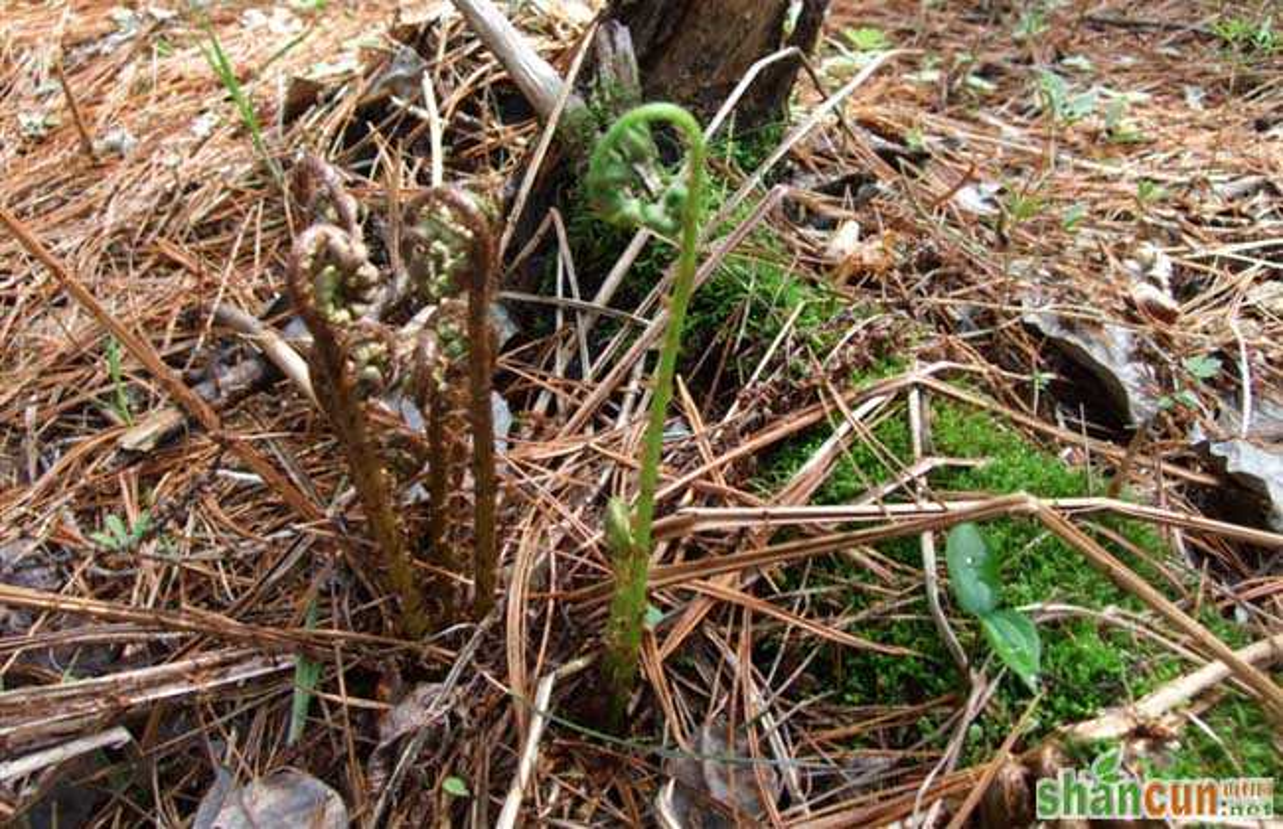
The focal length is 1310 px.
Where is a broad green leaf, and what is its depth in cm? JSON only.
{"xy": [972, 571], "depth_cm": 42.1}
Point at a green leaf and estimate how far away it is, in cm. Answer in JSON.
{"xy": [302, 685], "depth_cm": 44.4}
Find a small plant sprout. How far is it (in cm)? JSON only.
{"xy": [670, 222], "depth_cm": 35.0}
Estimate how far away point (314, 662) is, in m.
0.45
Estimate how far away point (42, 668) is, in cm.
46.0
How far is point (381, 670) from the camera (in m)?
0.45
